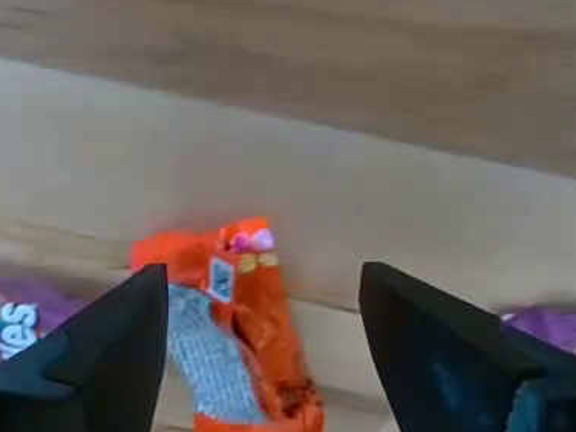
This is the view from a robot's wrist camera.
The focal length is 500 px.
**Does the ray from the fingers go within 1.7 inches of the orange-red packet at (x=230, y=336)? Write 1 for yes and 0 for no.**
1

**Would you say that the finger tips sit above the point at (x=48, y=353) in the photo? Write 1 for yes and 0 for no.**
1.

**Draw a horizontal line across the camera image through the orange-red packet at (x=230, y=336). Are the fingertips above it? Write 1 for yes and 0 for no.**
1.

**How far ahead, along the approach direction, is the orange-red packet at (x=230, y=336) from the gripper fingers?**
1.3 centimetres.

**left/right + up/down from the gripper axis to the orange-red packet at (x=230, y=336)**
1.0 centimetres to the left, 2.2 centimetres down.

